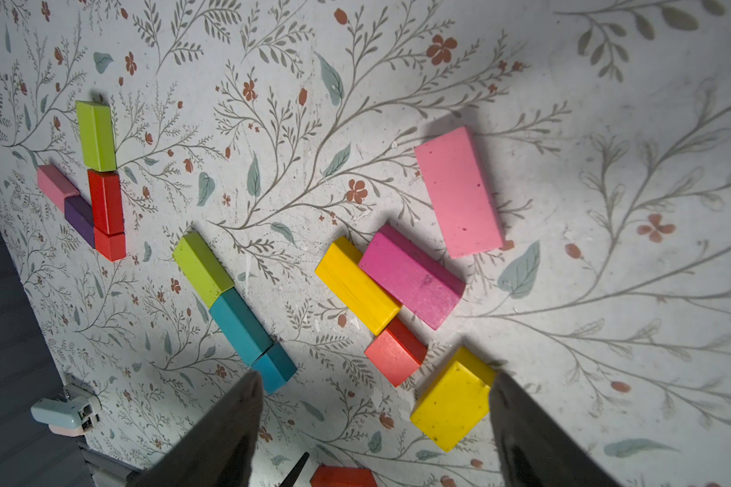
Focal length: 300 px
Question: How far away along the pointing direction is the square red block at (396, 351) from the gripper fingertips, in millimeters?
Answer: approx. 74 millimeters

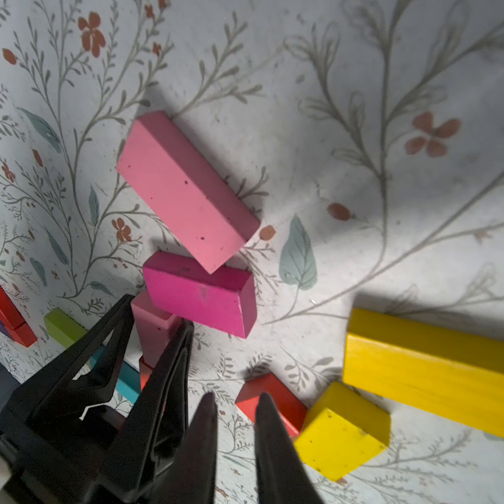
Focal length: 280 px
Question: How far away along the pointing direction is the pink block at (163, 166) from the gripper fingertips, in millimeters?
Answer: approx. 49 millimeters

